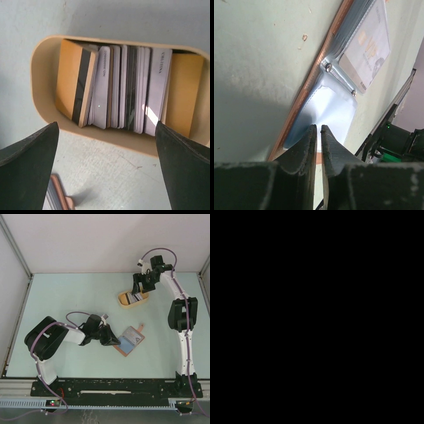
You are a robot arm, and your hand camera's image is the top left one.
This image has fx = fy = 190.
- I'd like the distance from the camera to the white card at [157, 83]. Give it in centimeters.
- 17.3 centimeters
- How far forward is the plain orange card at [184, 92], measured from the fingertips along where the gripper points, in centimeters?
- 3.5 centimeters
- How far across, left or right, is the plain orange card at [184, 92] from the jaws, in centimeters?
- right: 7.0 centimeters
- Tell me whether the jaws would still fall short of the pale card at [101, 83] once pushed 2.5 centimeters along their axis. Return a boolean.
- true
- How far off are the gripper fingertips from the orange striped card at [72, 83], in centimeters?
- 7.8 centimeters
- Which way to the white card at [157, 83] from the tool tip, left or right?
- right
